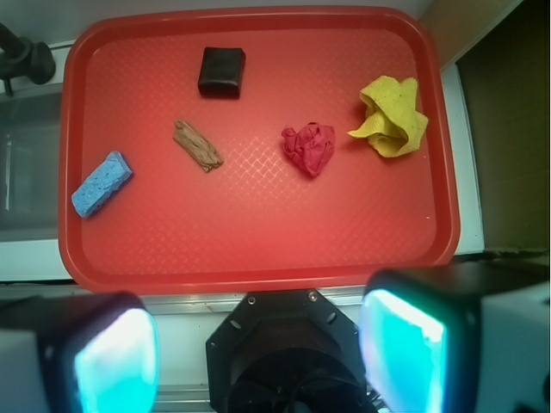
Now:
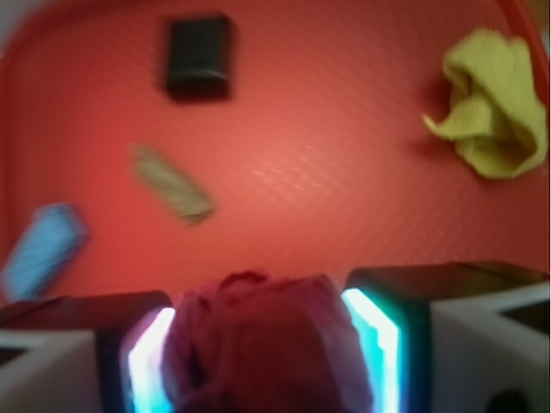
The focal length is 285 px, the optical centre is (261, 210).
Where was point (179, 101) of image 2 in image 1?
[206, 97]
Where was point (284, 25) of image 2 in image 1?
[275, 59]
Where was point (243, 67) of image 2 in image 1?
[248, 81]
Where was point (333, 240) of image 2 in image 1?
[294, 187]
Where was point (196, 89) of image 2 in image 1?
[218, 90]
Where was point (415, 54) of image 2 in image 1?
[350, 85]
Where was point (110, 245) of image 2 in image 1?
[151, 181]
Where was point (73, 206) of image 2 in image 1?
[127, 154]
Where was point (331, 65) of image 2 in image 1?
[300, 86]
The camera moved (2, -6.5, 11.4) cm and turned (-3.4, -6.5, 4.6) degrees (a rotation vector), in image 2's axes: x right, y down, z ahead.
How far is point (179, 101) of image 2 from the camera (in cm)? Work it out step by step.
In image 1: (206, 97)
Lens distortion: small
Without the rotation = (206, 97) rotated by (3.4, 6.5, -4.6) degrees = (228, 83)
Disparity in x = 228 − 179 = 49 px
Pixels from centre = 228 − 261 = -33 px
Depth = (focal length × move right − pixels from centre × move ahead) ÷ disparity = (285 × 2 − (-33) × 11.4) ÷ 49 = (570 − (-376.2)) ÷ 49 = 946.2 ÷ 49 = 19.3 cm
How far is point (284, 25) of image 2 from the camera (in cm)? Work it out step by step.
In image 1: (275, 59)
Lens distortion: too large to triangulate
Estimated depth ≈ 18.8 cm
